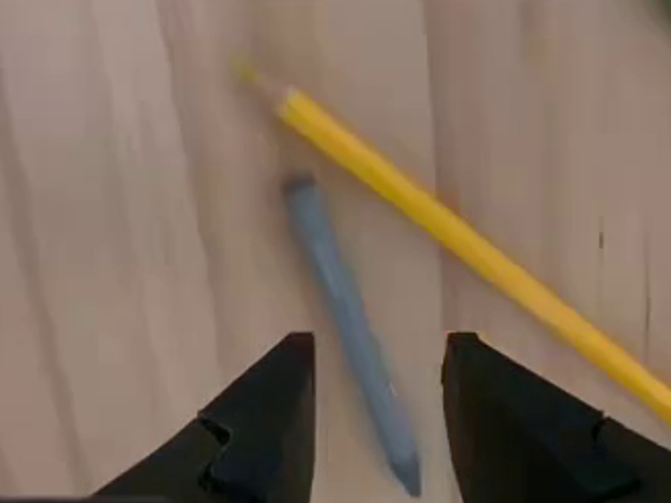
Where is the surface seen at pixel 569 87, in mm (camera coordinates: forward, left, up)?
(158, -55, 39)

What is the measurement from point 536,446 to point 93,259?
0.115 metres

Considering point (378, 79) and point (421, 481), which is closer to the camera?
point (378, 79)

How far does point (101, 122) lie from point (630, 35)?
0.124 metres

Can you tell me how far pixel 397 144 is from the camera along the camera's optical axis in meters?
0.156

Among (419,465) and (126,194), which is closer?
(126,194)

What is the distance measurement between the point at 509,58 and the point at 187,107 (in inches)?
2.95

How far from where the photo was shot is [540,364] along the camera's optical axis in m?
0.175

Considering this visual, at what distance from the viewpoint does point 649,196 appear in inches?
6.60

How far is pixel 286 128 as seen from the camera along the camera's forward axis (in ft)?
0.499

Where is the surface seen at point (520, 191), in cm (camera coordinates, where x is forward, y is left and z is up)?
(16.3, -4.5, 1.4)

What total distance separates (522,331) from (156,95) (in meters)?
0.106

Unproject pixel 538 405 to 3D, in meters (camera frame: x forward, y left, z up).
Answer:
(0.079, -0.024, -0.018)

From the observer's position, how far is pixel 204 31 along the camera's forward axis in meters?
0.145

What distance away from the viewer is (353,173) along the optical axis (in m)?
0.152

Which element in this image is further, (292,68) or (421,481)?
(421,481)

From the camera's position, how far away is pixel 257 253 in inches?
6.24

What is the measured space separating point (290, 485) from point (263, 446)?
0.033 feet

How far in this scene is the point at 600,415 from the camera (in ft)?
0.250

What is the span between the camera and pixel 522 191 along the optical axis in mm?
163
